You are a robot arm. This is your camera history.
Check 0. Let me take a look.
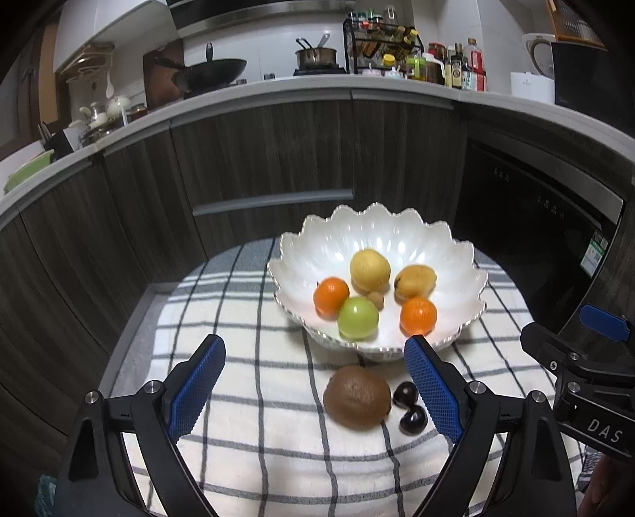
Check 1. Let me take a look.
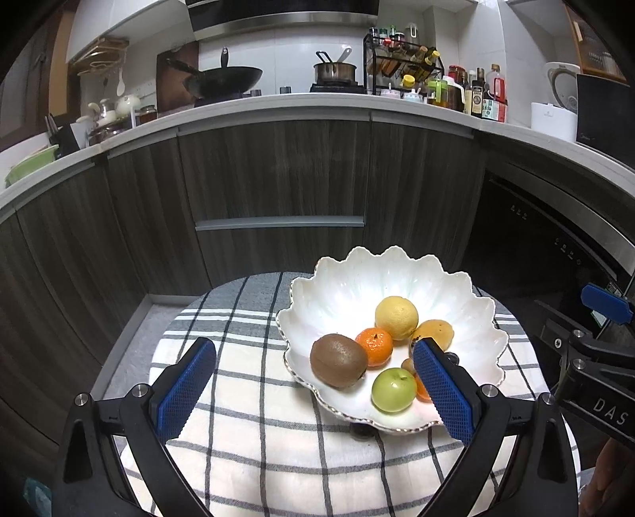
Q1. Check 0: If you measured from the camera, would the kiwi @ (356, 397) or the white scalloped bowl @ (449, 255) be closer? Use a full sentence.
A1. Of the white scalloped bowl @ (449, 255) and the kiwi @ (356, 397), the one nearer the lens is the kiwi.

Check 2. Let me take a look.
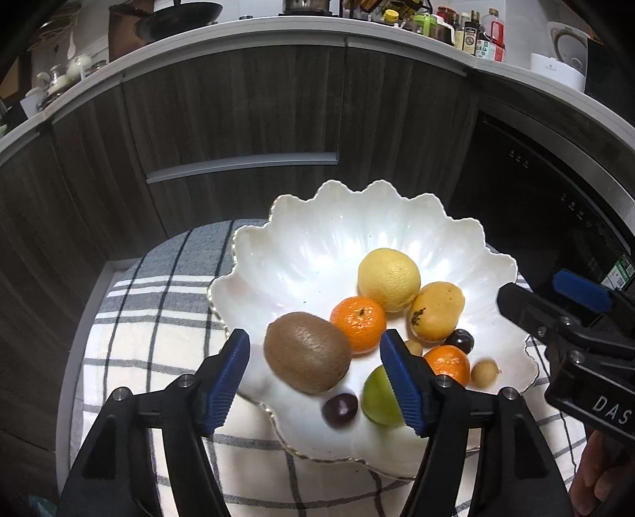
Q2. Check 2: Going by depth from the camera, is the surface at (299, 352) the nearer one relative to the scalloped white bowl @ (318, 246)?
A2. yes

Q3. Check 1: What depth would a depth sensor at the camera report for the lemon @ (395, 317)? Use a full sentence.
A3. The z-distance from the camera to the lemon @ (395, 317) is 27.9 centimetres.

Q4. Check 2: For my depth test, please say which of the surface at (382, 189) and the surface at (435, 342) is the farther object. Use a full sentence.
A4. Of the pair the surface at (382, 189) and the surface at (435, 342), the one farther out is the surface at (382, 189).

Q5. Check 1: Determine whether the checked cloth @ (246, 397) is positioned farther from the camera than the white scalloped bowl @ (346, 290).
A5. no

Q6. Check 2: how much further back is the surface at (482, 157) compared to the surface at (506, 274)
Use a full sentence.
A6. The front-to-back separation from the surface at (506, 274) back to the surface at (482, 157) is 32.5 centimetres.

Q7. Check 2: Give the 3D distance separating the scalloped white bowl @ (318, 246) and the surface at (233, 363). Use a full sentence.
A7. The real-world distance between the scalloped white bowl @ (318, 246) and the surface at (233, 363) is approximately 19.1 centimetres.

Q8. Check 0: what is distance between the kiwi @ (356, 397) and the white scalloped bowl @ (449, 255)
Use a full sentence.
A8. The kiwi @ (356, 397) and the white scalloped bowl @ (449, 255) are 25.9 centimetres apart.

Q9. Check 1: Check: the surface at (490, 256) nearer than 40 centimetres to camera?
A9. no

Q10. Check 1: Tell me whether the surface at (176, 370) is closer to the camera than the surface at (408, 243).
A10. yes

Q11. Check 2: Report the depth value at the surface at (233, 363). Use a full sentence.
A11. Measured from the camera, the surface at (233, 363) is 8.5 centimetres away.

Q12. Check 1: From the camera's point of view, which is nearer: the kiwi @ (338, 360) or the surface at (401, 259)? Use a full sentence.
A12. Of the surface at (401, 259) and the kiwi @ (338, 360), the one nearer the lens is the kiwi @ (338, 360).

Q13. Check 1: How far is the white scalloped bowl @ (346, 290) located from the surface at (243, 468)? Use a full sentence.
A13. Taking depth into account, the white scalloped bowl @ (346, 290) and the surface at (243, 468) are 27.7 centimetres apart.

